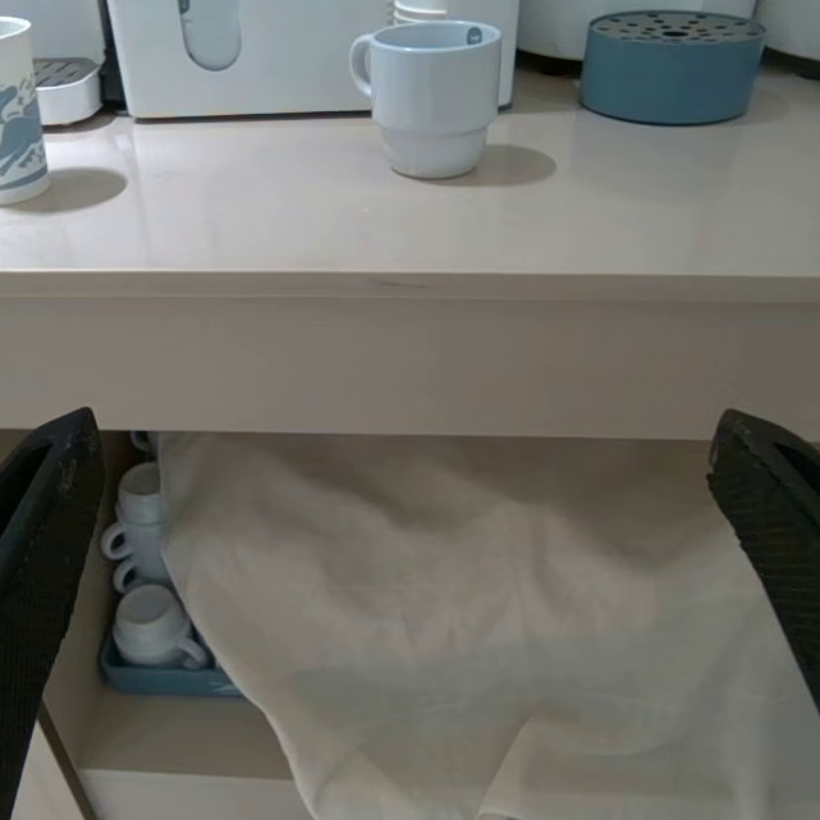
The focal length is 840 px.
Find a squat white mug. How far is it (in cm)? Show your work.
Position in the image: (426, 65)
Endpoints: (372, 99), (498, 99)
Span in the image = 498 - 372 = 126 px
Physical span ~ 7.4 cm
Depth = focal length * physical span / span in the image = 840 * 7.4 / 126 = 49.3 cm
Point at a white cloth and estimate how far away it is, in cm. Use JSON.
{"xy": [477, 603], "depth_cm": 70.5}
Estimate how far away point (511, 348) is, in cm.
43.4
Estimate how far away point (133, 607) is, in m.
0.789
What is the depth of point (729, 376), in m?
0.436
